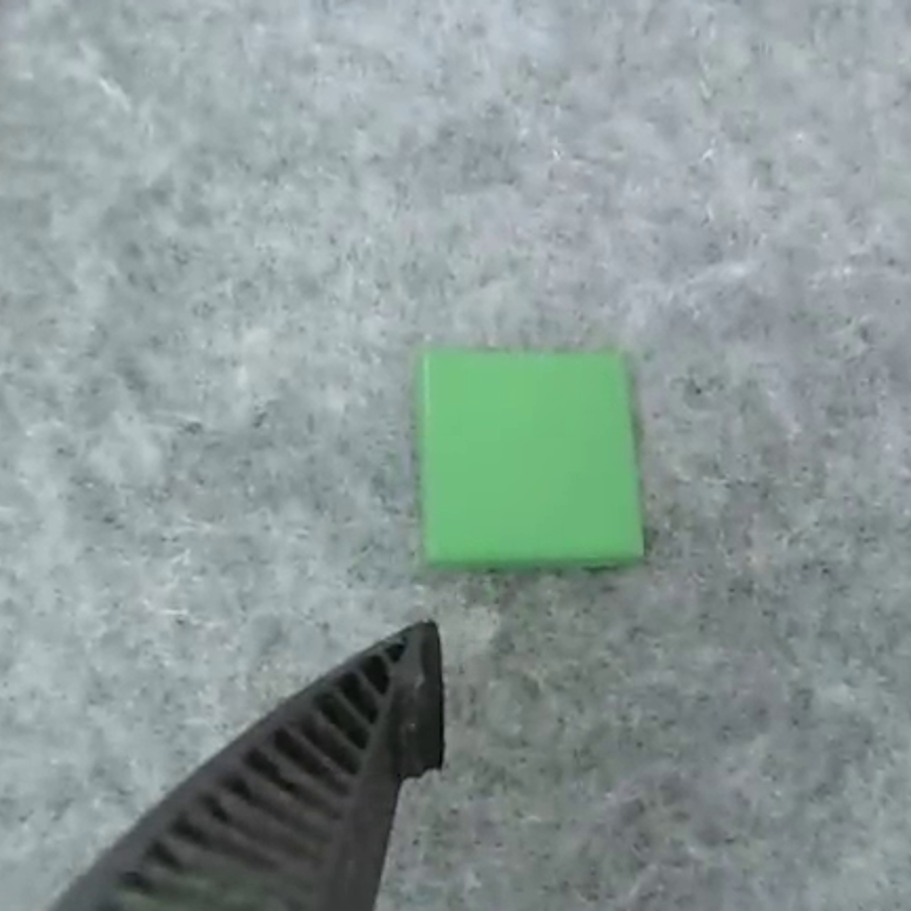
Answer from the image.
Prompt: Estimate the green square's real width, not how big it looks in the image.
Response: Looks like 0.037 meters.

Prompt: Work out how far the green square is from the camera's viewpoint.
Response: It's about 0.158 meters away.

